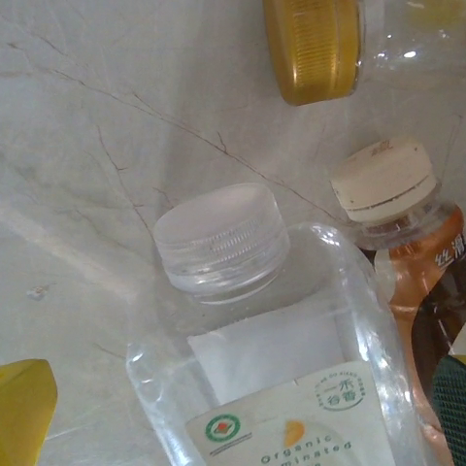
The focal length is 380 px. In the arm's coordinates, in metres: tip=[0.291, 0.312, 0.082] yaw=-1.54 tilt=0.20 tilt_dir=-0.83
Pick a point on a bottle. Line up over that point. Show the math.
Bottle: pixel (219, 387)
Spot straight below the gripper: (217, 268)
Error right in the picture ≈ -0.005 m
Error up in the picture ≈ -0.020 m
Picture right, in the arm's axes = (cos(yaw), sin(yaw)) = (cos(-1.54), sin(-1.54)) = (0.031, -1.000)
Picture up, in the arm's axes = (-sin(yaw), cos(yaw)) = (1.000, 0.031)
Move = error right × picture right + error up × picture up = -0.005 × (0.031, -1.000) + (-0.020) × (1.000, 0.031) = (-0.020, 0.004) m
Goal = tip + move = (0.291, 0.312) + (-0.020, 0.004) = (0.271, 0.316) m
Distance to move = √((-0.020)² + 0.004²) = 0.02040 m
Already lined up (within 0.02 m)? 0.02040 ≥ 0.02, so no
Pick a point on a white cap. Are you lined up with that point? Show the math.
White cap: pixel (388, 177)
Spot straight below the gripper: (217, 268)
Error right in the picture ≈ 0.052 m
Error up in the picture ≈ 0.041 m
Picture right, in the arm's axes = (cos(yaw), sin(yaw)) = (cos(-1.54), sin(-1.54)) = (0.031, -1.000)
Picture up, in the arm's axes = (-sin(yaw), cos(yaw)) = (1.000, 0.031)
Move = error right × picture right + error up × picture up = 0.052 × (0.031, -1.000) + 0.041 × (1.000, 0.031) = (0.043, -0.051) m
Goal = tip + move = (0.291, 0.312) + (0.043, -0.051) = (0.334, 0.261) m
Distance to move = √(0.043² + (-0.051)²) = 0.067 m
Lined up (within 0.02 m)? 0.067 ≥ 0.02, so no
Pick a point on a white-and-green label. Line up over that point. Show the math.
White-and-green label: pixel (318, 419)
Spot straight below the gripper: (217, 268)
Error right in the picture ≈ 0.027 m
Error up in the picture ≈ -0.035 m
Picture right, in the arm's axes = (cos(yaw), sin(yaw)) = (cos(-1.54), sin(-1.54)) = (0.031, -1.000)
Picture up, in the arm's axes = (-sin(yaw), cos(yaw)) = (1.000, 0.031)
Move = error right × picture right + error up × picture up = 0.027 × (0.031, -1.000) + (-0.035) × (1.000, 0.031) = (-0.034, -0.028) m
Goal = tip + move = (0.291, 0.312) + (-0.034, -0.028) = (0.257, 0.284) m
Distance to move = √((-0.034)² + (-0.028)²) = 0.044 m
Already lined up (within 0.02 m)? 0.044 ≥ 0.02, so no
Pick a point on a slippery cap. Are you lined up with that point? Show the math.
Slippery cap: pixel (313, 34)
Spot straight below the gripper: (217, 268)
Error right in the picture ≈ 0.022 m
Error up in the picture ≈ 0.079 m
Picture right, in the arm's axes = (cos(yaw), sin(yaw)) = (cos(-1.54), sin(-1.54)) = (0.031, -1.000)
Picture up, in the arm's axes = (-sin(yaw), cos(yaw)) = (1.000, 0.031)
Move = error right × picture right + error up × picture up = 0.022 × (0.031, -1.000) + 0.079 × (1.000, 0.031) = (0.080, -0.020) m
Goal = tip + move = (0.291, 0.312) + (0.080, -0.020) = (0.371, 0.292) m
Distance to move = √(0.080² + (-0.020)²) = 0.082 m
Lined up (within 0.02 m)? 0.082 ≥ 0.02, so no
